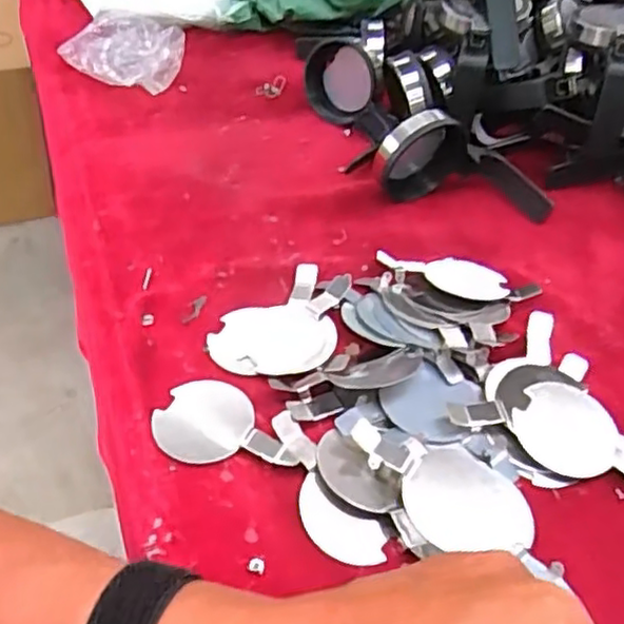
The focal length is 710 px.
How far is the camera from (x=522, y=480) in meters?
0.38

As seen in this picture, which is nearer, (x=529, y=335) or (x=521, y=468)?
(x=521, y=468)

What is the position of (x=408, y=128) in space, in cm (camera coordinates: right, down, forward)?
(6.5, -12.5, 48.4)

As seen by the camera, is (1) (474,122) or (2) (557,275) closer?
(2) (557,275)

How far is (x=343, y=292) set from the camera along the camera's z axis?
1.435 feet

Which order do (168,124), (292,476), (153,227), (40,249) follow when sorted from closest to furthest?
1. (292,476)
2. (153,227)
3. (168,124)
4. (40,249)

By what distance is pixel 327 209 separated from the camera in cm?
51.5

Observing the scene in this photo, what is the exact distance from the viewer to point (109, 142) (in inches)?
21.43

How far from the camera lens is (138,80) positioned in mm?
579

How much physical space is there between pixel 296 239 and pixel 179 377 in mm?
141

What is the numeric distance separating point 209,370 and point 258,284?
7.5cm

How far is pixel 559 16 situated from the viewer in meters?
0.59

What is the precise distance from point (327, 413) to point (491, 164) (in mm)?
269

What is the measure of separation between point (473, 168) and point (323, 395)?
251mm

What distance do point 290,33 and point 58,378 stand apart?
0.77 m

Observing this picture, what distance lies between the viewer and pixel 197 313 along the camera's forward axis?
1.404 feet

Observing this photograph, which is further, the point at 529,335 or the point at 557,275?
the point at 557,275

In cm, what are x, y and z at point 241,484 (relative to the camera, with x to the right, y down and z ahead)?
(-3.5, 8.5, 35.1)

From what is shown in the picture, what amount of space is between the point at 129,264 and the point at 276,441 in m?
0.16

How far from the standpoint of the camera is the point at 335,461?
14.21 inches

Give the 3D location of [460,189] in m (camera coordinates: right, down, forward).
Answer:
(0.111, -0.093, 0.545)

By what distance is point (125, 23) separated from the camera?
602 mm

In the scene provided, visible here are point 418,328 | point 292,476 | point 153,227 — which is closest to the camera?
point 292,476
